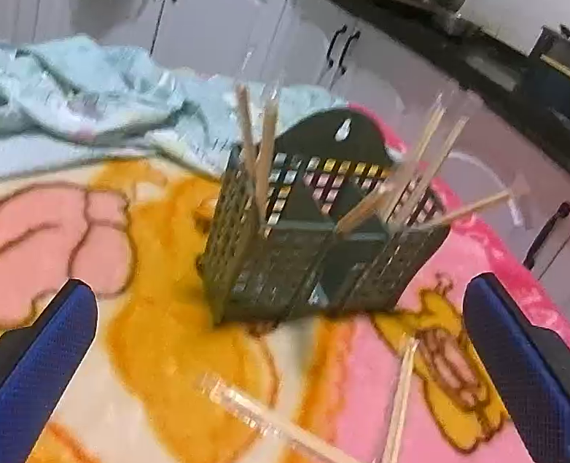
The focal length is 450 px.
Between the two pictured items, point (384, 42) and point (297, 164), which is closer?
point (297, 164)

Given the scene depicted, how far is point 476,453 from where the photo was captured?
31.4 cm

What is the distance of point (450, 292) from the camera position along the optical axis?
1.567ft

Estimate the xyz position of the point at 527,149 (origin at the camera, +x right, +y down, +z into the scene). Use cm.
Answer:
(40.3, -12.3, 65.8)

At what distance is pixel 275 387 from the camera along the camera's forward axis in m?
0.317

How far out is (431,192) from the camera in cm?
37.8

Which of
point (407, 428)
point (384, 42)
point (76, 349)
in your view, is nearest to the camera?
point (76, 349)

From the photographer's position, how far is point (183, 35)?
4.488 ft

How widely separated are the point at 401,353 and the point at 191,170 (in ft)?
0.970

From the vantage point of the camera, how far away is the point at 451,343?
0.414 meters

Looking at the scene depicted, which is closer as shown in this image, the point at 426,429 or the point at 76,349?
the point at 76,349

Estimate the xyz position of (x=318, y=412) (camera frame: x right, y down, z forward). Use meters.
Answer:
(0.025, 0.134, 0.312)

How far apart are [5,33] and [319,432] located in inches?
57.07

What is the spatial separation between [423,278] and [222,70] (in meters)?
1.252

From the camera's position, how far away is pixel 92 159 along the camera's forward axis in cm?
44.1

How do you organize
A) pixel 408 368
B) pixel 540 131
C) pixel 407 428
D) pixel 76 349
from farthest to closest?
pixel 540 131, pixel 408 368, pixel 407 428, pixel 76 349

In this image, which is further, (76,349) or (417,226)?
(417,226)

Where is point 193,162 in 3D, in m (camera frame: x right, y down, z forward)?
(-0.101, -0.076, 0.487)

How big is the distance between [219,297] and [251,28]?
131.5 cm

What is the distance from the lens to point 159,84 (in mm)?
509

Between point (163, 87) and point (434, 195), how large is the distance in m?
0.341

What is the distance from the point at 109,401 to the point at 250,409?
95 mm

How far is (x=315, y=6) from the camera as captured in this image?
1.251m
